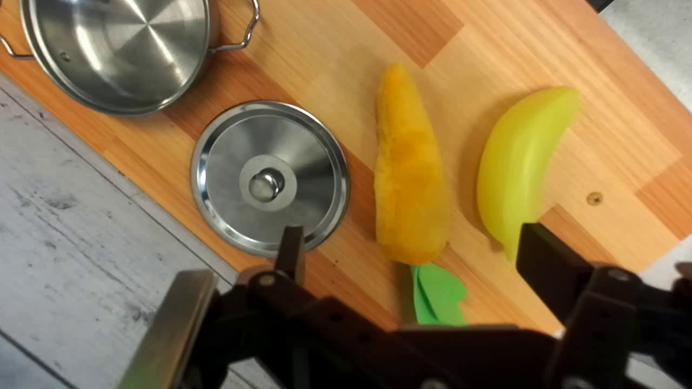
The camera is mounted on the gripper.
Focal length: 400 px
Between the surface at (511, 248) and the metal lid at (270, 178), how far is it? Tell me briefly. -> Somewhere around 14.5 centimeters.
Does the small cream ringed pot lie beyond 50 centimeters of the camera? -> I'd need a view that shows the small cream ringed pot, and this one doesn't.
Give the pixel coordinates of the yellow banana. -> (519, 167)
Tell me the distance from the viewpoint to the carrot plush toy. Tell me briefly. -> About 19.7 centimeters from the camera.
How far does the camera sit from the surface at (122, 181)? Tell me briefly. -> Depth: 24.5 centimeters.
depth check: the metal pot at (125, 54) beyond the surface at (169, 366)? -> Yes
